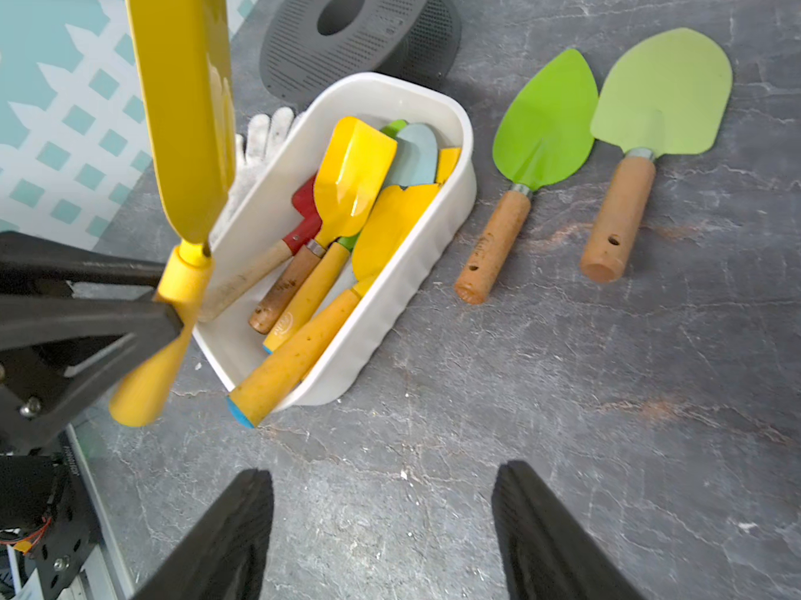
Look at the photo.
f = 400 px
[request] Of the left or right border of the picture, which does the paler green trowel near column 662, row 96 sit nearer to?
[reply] right
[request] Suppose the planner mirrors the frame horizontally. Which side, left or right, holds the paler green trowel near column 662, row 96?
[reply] left
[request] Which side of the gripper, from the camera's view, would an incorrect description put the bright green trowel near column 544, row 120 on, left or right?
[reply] left
